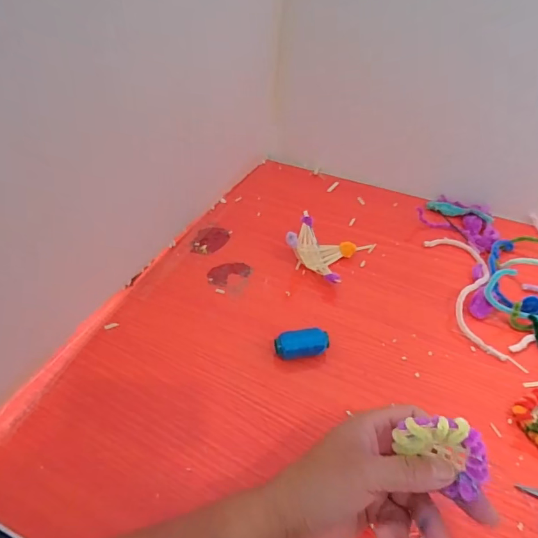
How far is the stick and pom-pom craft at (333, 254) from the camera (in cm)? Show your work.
Opposite edges: (302, 214), (373, 249)
Actual span ≈ 10.2 cm
Apparent span = sqrt((373 - 302)^2 + (249 - 214)^2) = 79 px
Focal length ≈ 410 px
Distance = focal length * actual span / apparent span = 410 * 10.2 / 79 = 52.9 cm
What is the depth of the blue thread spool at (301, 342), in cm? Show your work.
Opposite edges: (274, 347), (329, 339)
Actual span ≈ 5.8 cm
Apparent span = sqrt((329 - 274)^2 + (347 - 339)^2) = 56 px
Distance = focal length * actual span / apparent span = 410 * 5.8 / 56 = 42.5 cm
